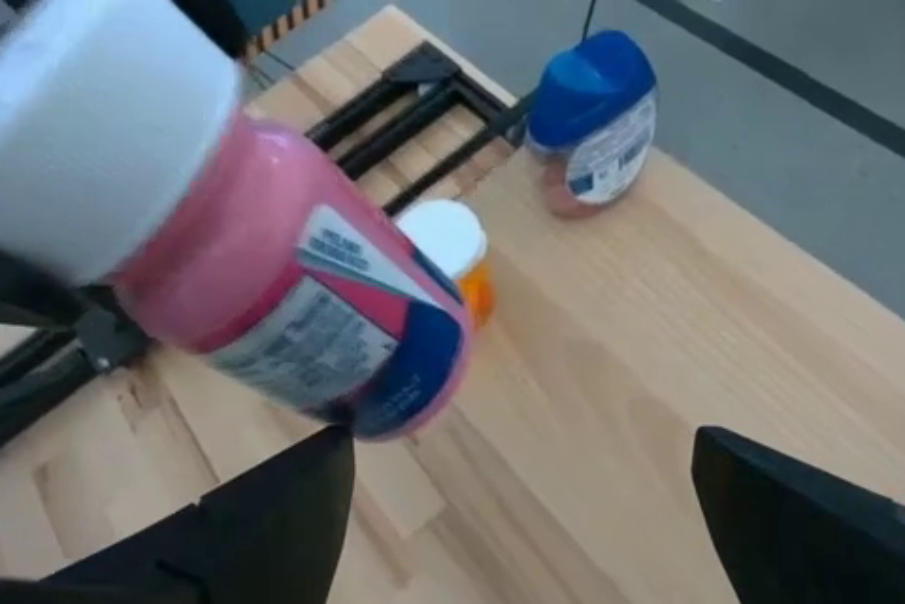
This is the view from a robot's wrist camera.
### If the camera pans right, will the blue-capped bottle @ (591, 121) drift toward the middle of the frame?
yes

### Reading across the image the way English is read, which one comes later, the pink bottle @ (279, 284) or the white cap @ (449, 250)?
the white cap

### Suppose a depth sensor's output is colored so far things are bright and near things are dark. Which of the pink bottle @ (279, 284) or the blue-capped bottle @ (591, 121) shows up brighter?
the blue-capped bottle

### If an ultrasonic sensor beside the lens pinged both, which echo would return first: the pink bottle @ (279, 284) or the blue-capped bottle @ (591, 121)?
the pink bottle

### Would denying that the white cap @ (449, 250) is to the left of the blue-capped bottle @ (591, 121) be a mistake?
yes

